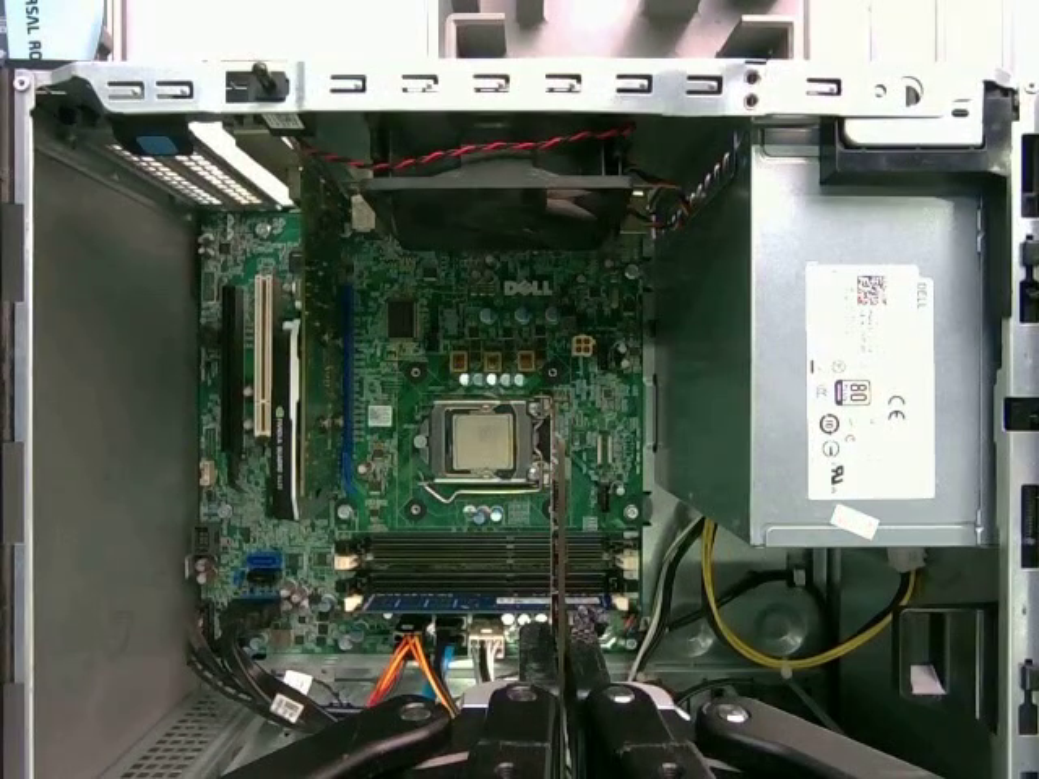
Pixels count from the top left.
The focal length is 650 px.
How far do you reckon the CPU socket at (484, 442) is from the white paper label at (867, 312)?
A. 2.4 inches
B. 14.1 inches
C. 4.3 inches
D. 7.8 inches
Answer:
D. 7.8 inches
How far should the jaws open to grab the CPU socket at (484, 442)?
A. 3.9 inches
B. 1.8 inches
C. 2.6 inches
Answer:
B. 1.8 inches
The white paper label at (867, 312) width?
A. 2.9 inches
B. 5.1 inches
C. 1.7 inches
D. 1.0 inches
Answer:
C. 1.7 inches
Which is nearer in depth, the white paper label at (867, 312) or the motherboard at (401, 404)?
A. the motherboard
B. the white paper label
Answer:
B. the white paper label
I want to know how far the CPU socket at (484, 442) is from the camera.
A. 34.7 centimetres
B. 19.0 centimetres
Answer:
A. 34.7 centimetres
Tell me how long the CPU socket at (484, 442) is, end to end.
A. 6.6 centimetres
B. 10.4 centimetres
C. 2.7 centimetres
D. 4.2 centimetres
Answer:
A. 6.6 centimetres
